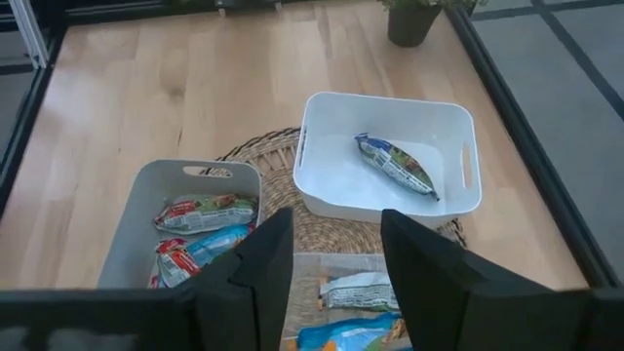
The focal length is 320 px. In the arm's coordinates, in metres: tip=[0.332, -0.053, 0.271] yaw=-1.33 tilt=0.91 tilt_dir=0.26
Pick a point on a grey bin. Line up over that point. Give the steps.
Grey bin: at (139, 224)
Spot straight below the gripper: (330, 321)
Error right in the image ≈ -0.209 m
Error up in the image ≈ 0.095 m
Image right, in the arm's axes = (cos(yaw), sin(yaw)) = (cos(-1.33), sin(-1.33)) = (0.238, -0.971)
Image up, in the arm's axes = (-sin(yaw), cos(yaw)) = (0.971, 0.238)
Move = error right × image right + error up × image up = -0.209 × (0.238, -0.971) + 0.095 × (0.971, 0.238) = (0.043, 0.226) m
New position = tip + move = (0.332, -0.053) + (0.043, 0.226) = (0.375, 0.173) m
Length of the move = √(0.043² + 0.226²) = 0.230 m
Already lined up (within 0.02 m)? 0.230 ≥ 0.02, so no
